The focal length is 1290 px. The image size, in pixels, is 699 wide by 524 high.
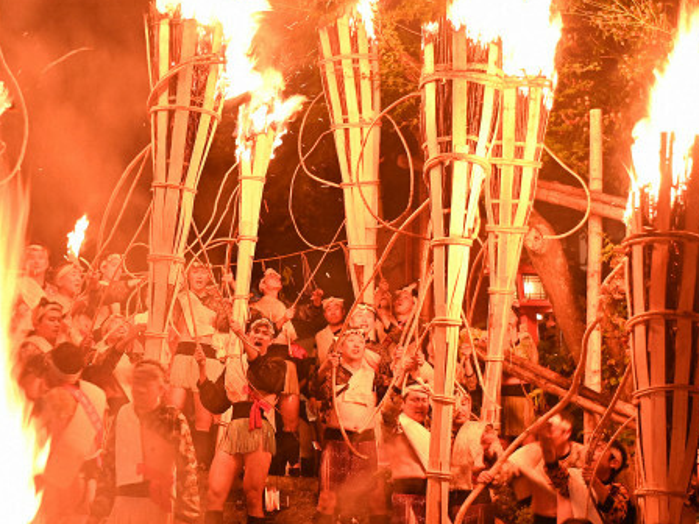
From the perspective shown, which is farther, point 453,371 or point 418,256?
point 418,256

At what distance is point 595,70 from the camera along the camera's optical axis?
58.9 ft

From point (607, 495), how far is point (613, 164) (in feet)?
29.2

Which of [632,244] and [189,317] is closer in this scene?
[632,244]

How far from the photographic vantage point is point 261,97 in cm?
1446

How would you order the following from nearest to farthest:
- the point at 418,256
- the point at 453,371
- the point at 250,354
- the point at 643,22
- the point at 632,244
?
the point at 632,244, the point at 453,371, the point at 250,354, the point at 643,22, the point at 418,256

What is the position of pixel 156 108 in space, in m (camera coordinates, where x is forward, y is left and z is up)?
(10.77, 1.63, 1.30)

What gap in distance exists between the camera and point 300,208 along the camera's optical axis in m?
21.4

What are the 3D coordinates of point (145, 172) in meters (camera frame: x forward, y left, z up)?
(20.30, 3.24, 1.43)

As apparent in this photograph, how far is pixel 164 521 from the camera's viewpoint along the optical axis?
902 centimetres

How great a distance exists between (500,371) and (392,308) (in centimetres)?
349

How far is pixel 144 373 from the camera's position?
920cm

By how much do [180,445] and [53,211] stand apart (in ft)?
32.8

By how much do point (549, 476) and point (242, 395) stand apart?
337 centimetres

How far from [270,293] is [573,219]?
7807 mm

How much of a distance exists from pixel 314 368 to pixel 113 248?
781cm

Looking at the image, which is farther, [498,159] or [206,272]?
[206,272]

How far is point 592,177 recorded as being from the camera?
13.5 meters

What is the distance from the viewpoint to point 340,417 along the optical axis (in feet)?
36.4

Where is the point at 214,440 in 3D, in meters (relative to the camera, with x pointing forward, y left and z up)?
(12.02, 1.27, -1.68)

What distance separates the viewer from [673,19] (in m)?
16.4

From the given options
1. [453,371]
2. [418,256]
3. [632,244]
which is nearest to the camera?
[632,244]

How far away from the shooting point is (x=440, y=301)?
32.4ft
